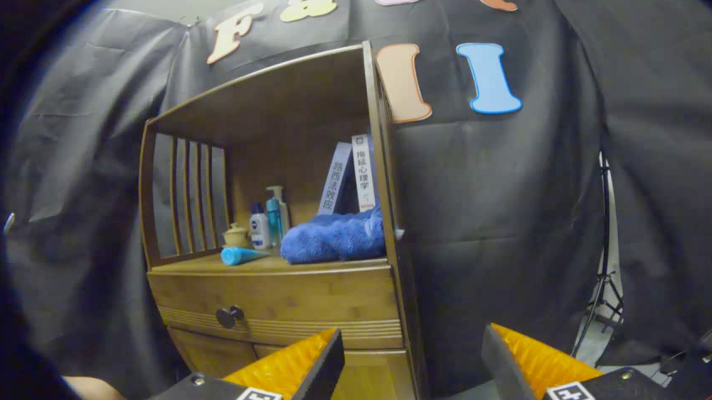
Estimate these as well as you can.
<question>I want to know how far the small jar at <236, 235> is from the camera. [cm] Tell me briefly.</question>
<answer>Estimated at 72 centimetres.</answer>
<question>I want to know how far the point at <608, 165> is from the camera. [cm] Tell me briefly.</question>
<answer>Estimated at 62 centimetres.</answer>
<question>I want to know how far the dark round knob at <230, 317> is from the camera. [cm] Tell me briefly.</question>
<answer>Estimated at 36 centimetres.</answer>
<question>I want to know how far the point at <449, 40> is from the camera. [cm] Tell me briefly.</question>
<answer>Estimated at 72 centimetres.</answer>
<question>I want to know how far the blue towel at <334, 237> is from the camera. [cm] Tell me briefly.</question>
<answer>Estimated at 37 centimetres.</answer>
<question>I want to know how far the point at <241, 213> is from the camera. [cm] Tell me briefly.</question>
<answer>Estimated at 84 centimetres.</answer>
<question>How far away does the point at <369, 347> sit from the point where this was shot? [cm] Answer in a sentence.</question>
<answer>Its depth is about 35 centimetres.</answer>
